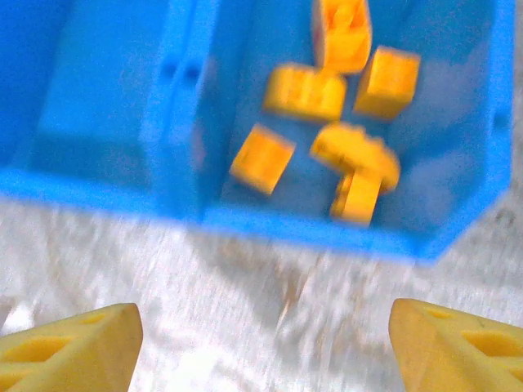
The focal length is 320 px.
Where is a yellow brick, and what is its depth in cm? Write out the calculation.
Pixel: (389, 79)
Opposite edges: (379, 118), (396, 49)
Apparent size = sqrt((396 - 379)^2 + (118 - 49)^2) = 71 px
Physical size ≈ 5.0 cm
Depth = focal length * physical size / apparent size = 320 * 5.0 / 71 = 22.5 cm
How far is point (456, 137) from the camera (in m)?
0.168
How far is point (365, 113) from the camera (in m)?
0.256
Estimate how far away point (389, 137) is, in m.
0.252
